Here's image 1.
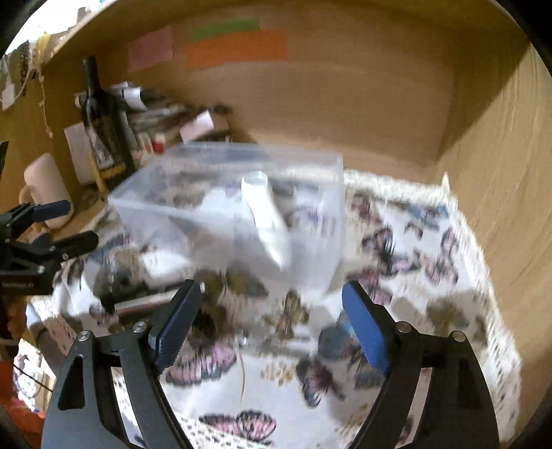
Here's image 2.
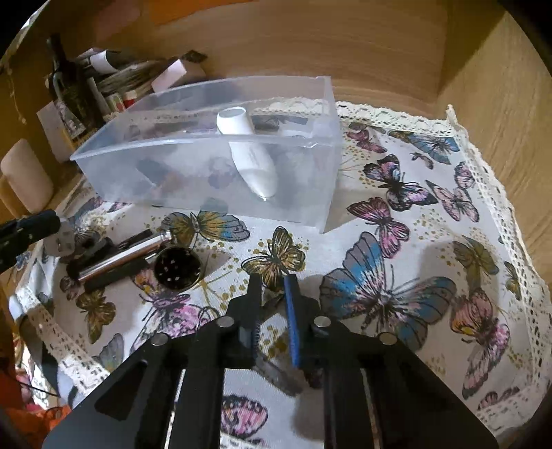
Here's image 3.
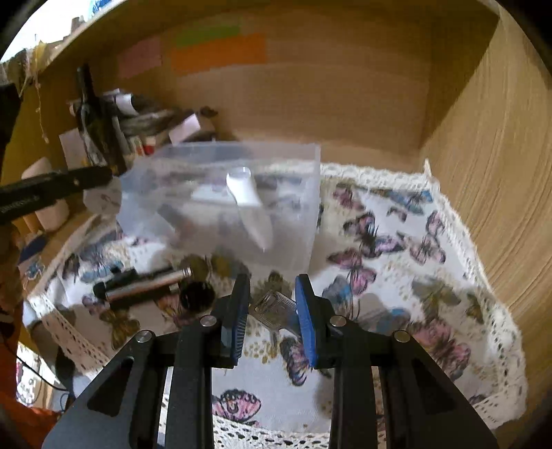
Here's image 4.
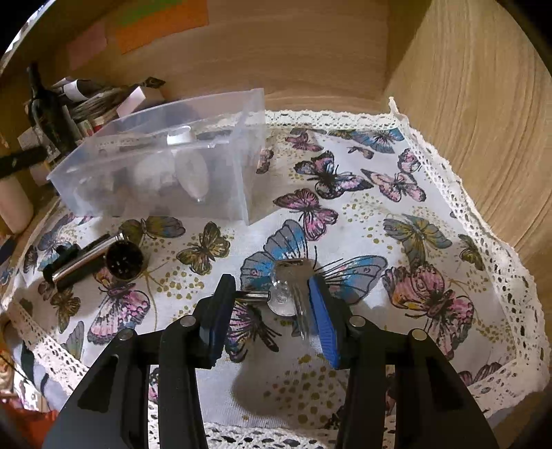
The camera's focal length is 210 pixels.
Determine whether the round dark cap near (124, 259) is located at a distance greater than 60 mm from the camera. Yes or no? Yes.
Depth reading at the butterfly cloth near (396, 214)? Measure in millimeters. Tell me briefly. 169 mm from the camera.
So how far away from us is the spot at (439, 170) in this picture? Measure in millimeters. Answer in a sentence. It's 187 mm away.
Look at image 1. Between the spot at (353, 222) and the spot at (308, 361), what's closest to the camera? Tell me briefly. The spot at (308, 361), by the look of it.
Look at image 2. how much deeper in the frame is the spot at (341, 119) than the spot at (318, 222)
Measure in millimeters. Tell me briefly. About 114 mm further away.
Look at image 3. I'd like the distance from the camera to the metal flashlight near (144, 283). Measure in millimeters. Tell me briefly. Depth: 178 mm.
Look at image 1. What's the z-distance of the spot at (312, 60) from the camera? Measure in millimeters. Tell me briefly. 283 mm or so.
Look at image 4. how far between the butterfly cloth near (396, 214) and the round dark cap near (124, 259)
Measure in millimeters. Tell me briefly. Approximately 231 mm.
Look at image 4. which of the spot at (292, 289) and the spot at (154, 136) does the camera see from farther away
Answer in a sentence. I think the spot at (154, 136).
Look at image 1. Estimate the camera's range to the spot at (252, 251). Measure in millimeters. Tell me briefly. 183 mm, roughly.
